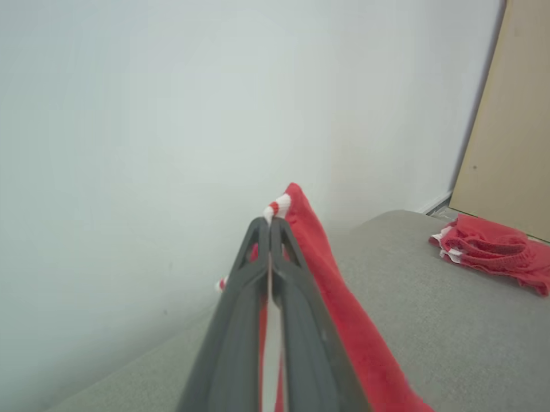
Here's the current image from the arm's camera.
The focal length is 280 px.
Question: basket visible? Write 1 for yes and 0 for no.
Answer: 0

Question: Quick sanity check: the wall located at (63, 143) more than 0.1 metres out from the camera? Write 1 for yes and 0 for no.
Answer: 1

